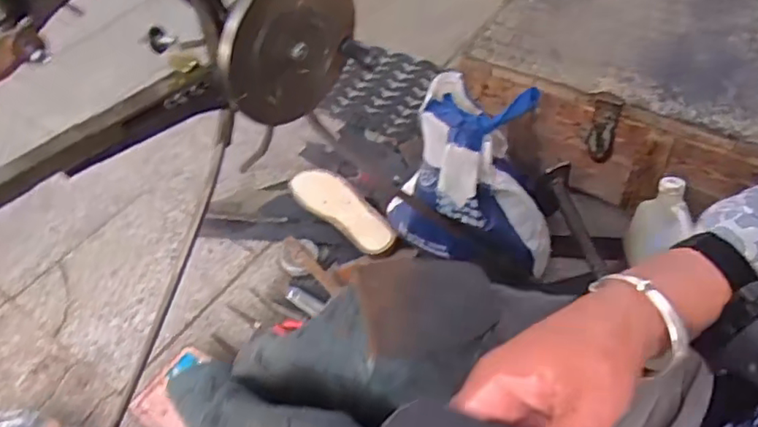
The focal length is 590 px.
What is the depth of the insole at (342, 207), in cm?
101.5
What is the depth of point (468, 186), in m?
0.755
